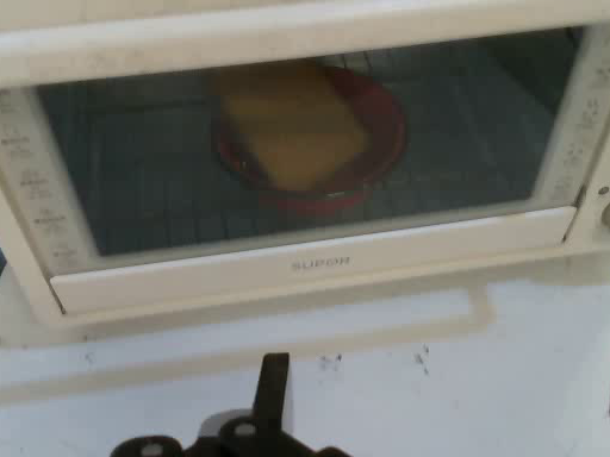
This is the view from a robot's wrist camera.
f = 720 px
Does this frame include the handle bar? yes
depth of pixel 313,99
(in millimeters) approximately 432 mm
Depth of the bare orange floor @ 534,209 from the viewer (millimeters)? This image doesn't seem to have a bare orange floor in it.
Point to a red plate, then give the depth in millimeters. 381,158, 477 mm
